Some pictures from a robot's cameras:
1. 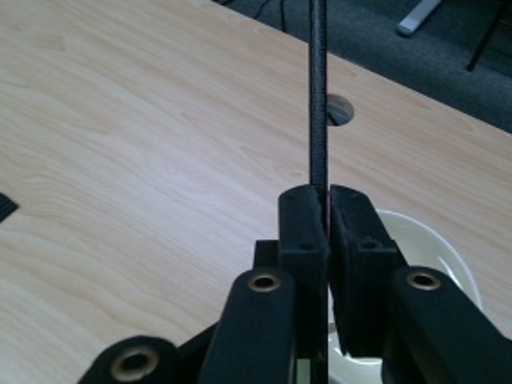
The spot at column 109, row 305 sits 11.8 inches from the camera.
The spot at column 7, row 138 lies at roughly 15.2 inches from the camera.
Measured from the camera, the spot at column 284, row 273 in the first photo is 2.9 inches away.
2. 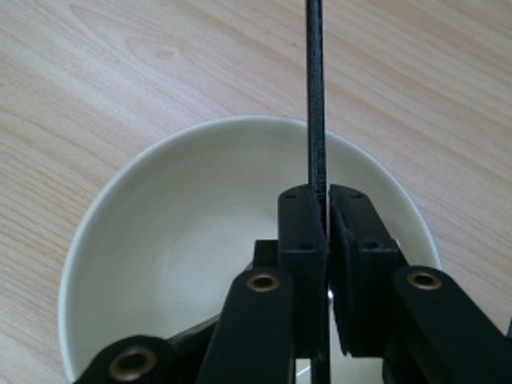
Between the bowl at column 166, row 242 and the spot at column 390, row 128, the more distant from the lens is the spot at column 390, row 128.
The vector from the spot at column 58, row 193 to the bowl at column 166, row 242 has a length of 2.5 inches.
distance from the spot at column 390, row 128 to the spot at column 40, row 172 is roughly 7.5 inches
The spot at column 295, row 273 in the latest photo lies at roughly 3.0 inches from the camera.
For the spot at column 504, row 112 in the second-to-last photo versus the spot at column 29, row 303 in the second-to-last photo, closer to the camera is the spot at column 29, row 303 in the second-to-last photo.
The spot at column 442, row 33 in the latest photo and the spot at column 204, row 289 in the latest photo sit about 8.8 inches from each other.
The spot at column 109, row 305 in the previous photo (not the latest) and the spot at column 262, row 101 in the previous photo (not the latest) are 9.8 inches apart.
